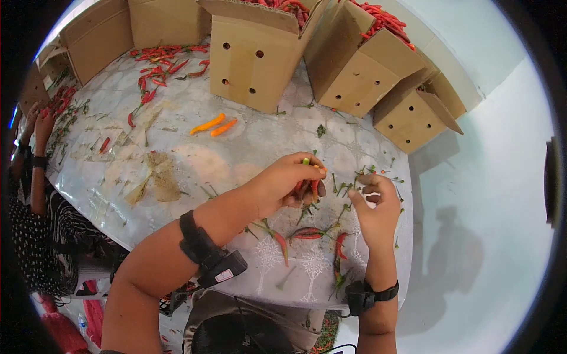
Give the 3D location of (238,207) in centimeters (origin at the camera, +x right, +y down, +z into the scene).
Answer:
(-5.2, 2.9, 20.4)

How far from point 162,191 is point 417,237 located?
95.3cm

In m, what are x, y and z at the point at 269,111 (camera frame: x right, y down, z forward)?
(-0.029, -0.147, 0.355)

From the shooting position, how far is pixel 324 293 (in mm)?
264

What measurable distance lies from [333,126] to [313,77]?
164 millimetres

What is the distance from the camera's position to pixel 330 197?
33.7 centimetres

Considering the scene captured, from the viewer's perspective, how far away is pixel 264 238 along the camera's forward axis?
27.2 centimetres

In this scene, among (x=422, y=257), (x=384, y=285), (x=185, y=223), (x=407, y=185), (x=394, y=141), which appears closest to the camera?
(x=185, y=223)

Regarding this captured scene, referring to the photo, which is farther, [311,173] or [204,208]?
[311,173]

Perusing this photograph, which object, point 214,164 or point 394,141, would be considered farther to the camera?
point 394,141

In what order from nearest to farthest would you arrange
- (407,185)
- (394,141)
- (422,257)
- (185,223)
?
(185,223) < (407,185) < (394,141) < (422,257)

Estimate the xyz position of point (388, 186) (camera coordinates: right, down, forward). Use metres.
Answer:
(0.161, 0.007, 0.244)

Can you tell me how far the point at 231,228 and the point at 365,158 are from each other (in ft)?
1.127

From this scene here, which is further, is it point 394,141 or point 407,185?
point 394,141

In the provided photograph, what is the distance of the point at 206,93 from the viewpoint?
337 mm

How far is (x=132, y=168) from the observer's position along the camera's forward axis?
23.9 centimetres

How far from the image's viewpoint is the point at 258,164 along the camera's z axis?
1.019 ft

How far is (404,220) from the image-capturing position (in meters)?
0.379

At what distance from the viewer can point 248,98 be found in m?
0.327

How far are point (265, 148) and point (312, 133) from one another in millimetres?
118

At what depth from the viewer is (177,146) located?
0.919 ft

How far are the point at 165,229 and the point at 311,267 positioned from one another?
22.8cm

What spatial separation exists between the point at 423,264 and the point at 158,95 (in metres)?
1.084
